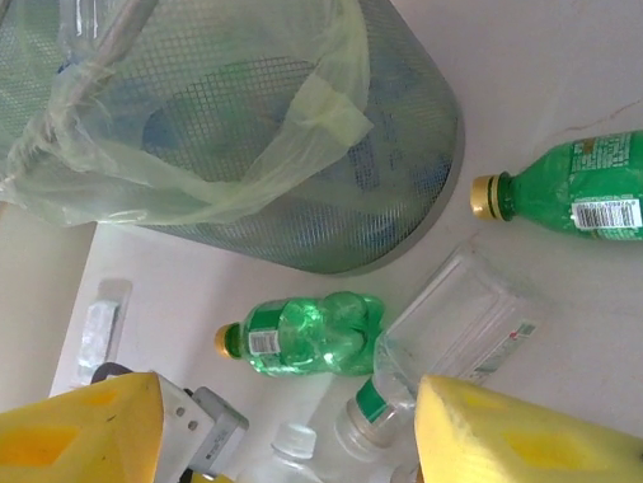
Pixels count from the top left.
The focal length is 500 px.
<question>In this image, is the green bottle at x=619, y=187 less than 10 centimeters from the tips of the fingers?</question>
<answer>No.</answer>
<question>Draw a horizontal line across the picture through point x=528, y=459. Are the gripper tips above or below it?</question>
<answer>Above.</answer>
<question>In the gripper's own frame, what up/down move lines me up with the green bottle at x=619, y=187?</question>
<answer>Down: 2.8 centimeters.</answer>
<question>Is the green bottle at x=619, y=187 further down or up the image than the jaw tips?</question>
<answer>Up.</answer>
